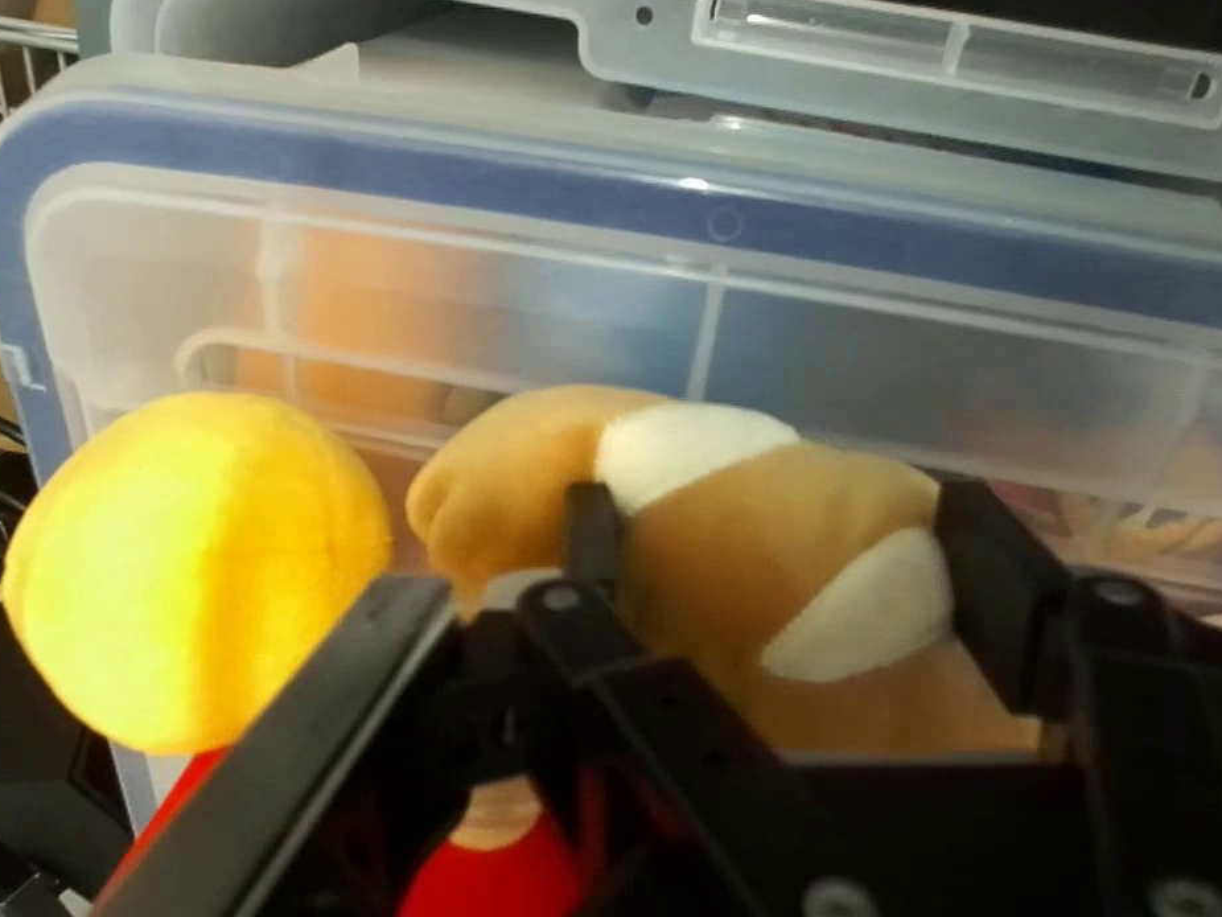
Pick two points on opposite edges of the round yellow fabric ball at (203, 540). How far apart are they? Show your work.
True span ≈ 6.5 cm
Endpoints: (61, 703), (312, 417)
Span in the image = sqrt((312 - 61)^2 + (703 - 417)^2) = 381 px
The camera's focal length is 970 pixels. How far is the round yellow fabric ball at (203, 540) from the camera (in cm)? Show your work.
Depth = focal length * true span / span in the image = 970 * 6.5 / 381 = 16.5 cm
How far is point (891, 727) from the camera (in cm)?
16.4
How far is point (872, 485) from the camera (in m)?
0.167
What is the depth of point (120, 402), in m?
0.206
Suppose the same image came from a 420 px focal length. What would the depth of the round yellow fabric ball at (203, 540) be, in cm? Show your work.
Depth = focal length * true span / span in the image = 420 * 6.5 / 381 = 7.2 cm
